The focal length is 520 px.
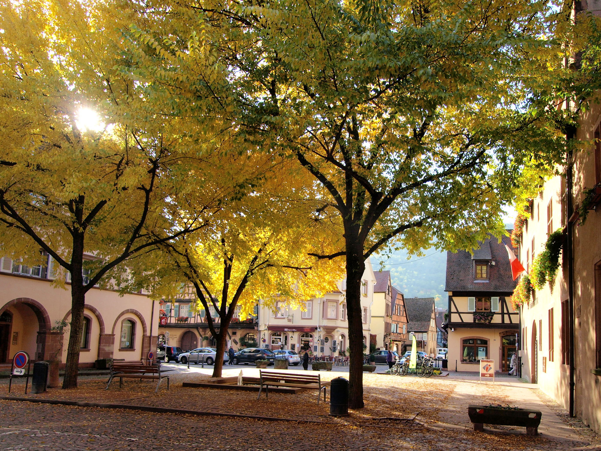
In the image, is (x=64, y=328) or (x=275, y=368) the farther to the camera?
(x=275, y=368)

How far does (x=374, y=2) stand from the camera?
8305mm

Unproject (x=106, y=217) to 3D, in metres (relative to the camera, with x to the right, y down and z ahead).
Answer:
(-5.55, -0.23, 14.95)

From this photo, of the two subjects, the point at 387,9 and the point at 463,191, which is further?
the point at 463,191

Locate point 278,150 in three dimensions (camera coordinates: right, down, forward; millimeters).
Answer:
(-506, -1683, 11781)

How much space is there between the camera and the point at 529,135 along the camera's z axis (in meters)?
10.7

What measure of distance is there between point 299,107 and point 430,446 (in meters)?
6.49

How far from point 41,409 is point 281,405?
5.40 meters

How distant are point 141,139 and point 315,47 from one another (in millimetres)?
6086

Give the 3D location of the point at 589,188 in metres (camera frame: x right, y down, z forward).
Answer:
(6.30, -0.80, 11.41)

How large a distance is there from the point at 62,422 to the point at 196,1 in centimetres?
872

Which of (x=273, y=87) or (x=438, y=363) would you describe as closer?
(x=273, y=87)

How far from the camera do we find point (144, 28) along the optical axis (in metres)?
11.5

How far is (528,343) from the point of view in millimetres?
27391

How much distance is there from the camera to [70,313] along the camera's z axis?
25812 millimetres

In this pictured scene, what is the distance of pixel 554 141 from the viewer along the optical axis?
1095cm

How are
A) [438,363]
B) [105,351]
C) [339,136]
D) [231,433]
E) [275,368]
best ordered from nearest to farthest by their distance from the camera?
[231,433]
[339,136]
[105,351]
[275,368]
[438,363]

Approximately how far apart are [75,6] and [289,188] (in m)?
7.35

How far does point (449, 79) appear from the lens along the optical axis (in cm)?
931

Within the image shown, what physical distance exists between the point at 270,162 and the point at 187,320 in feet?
167

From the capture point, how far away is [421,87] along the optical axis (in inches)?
372

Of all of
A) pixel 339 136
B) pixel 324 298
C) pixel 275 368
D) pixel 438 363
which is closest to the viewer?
pixel 339 136

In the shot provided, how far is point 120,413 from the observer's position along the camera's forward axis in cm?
1105
